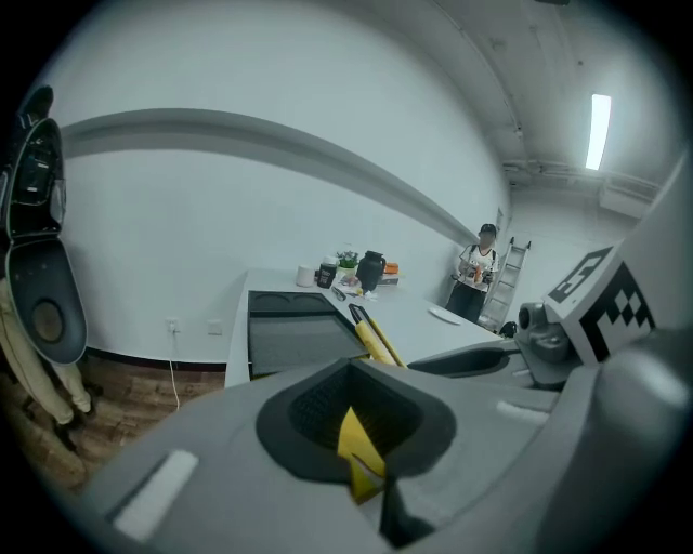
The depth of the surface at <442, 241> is 64.9 inches.
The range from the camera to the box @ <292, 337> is 11.2 inches.
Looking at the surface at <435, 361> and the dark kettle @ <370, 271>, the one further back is the dark kettle @ <370, 271>.
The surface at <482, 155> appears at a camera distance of 58.5 inches.
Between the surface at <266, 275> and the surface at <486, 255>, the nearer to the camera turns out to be the surface at <266, 275>.
